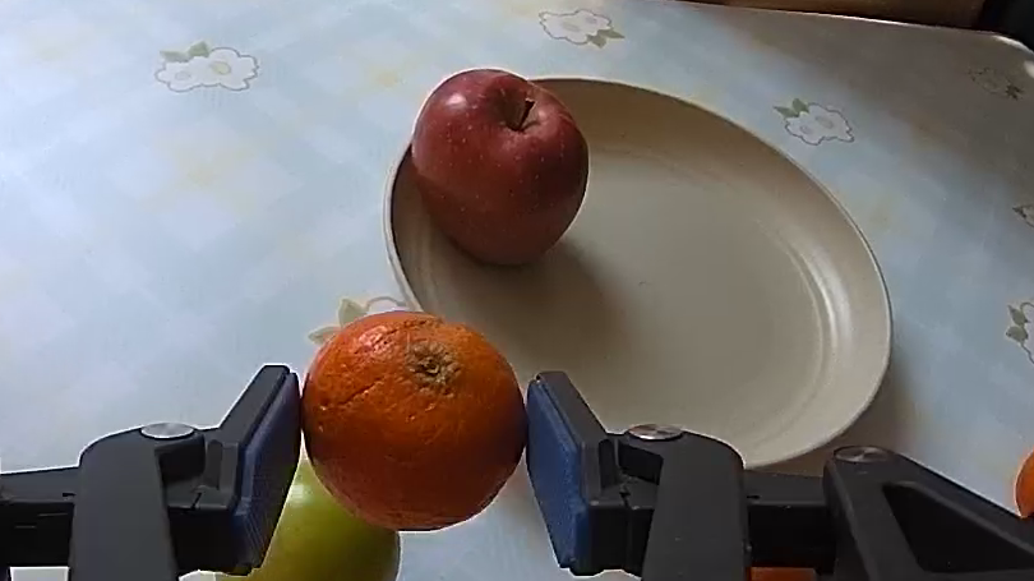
1. Of the red apple @ (x=499, y=156) and the green apple @ (x=329, y=565), is the red apple @ (x=499, y=156) the one that isn't nearer the camera?
Options: yes | no
yes
2. Suppose the image is rotated 180 degrees. Which of the red apple @ (x=499, y=156) or the green apple @ (x=329, y=565) would end up nearer the bottom edge?
Options: the green apple | the red apple
the red apple
3. If a radar at the camera scanned the scene, which of the green apple @ (x=329, y=565) or the red apple @ (x=499, y=156) would give the shorter echo delay?
Options: the green apple | the red apple
the green apple
4. Which way, leftward or rightward in the camera's view, must the red apple @ (x=499, y=156) be slid to knock into the green apple @ (x=329, y=565)?
Options: rightward | leftward
leftward
5. If I poke the left side of the green apple @ (x=329, y=565), as seen in the image, does it move closer to the red apple @ (x=499, y=156)?
Options: no | yes
yes
